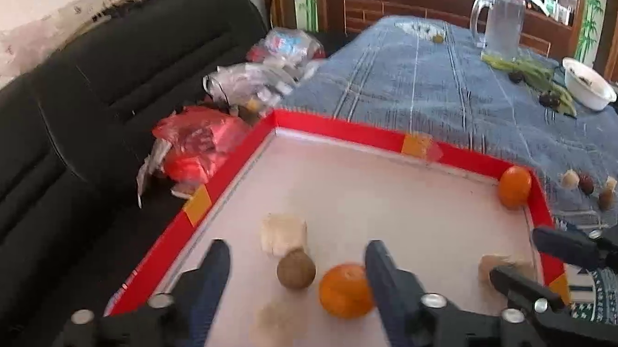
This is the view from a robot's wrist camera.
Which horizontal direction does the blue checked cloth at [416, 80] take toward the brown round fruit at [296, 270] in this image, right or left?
left
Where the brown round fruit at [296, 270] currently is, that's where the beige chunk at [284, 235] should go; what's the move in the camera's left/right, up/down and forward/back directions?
right: 0.7 cm, down: 1.6 cm, back: 1.5 cm
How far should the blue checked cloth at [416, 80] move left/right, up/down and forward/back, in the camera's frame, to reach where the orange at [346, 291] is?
left: 15.1 cm, down: 19.1 cm, back: 24.8 cm
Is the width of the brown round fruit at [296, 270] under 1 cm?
no
